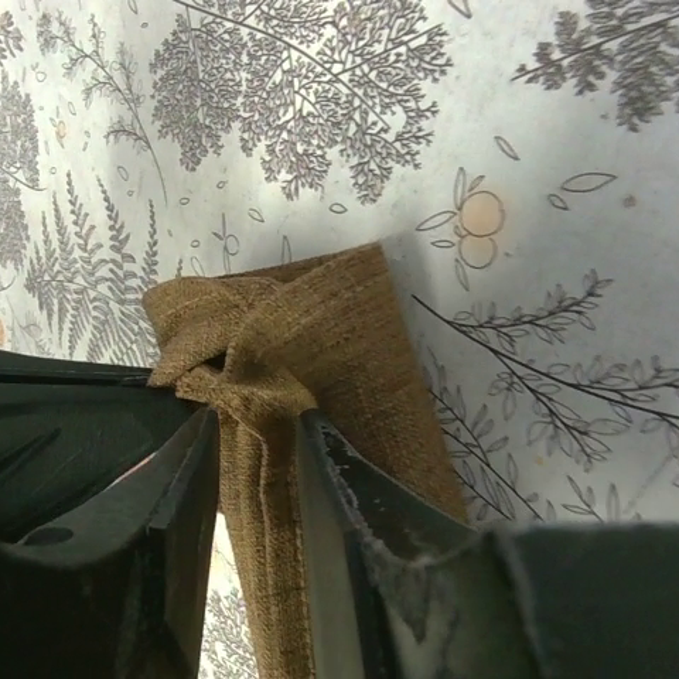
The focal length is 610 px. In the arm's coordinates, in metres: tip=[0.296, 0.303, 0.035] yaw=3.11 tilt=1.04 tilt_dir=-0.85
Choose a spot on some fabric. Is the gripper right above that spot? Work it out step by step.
Fabric: at (302, 324)
Spot straight below the gripper: (257, 421)
Offset right in the image: about 0.010 m
Offset up in the image: about 0.024 m
Image right, in the arm's axes = (cos(yaw), sin(yaw)) = (cos(3.11), sin(3.11)) = (-1.000, 0.032)
Image up, in the arm's axes = (-sin(yaw), cos(yaw)) = (-0.032, -1.000)
Move = offset right * image right + offset up * image up = 0.010 * (-1.000, 0.032) + 0.024 * (-0.032, -1.000) = (-0.011, -0.024) m
New position = tip + move = (0.296, 0.303) + (-0.011, -0.024) = (0.285, 0.279) m
Length of the move = sqrt((-0.011)^2 + (-0.024)^2) = 0.026 m
Lined up (within 0.02 m)? 0.026 >= 0.02, so no
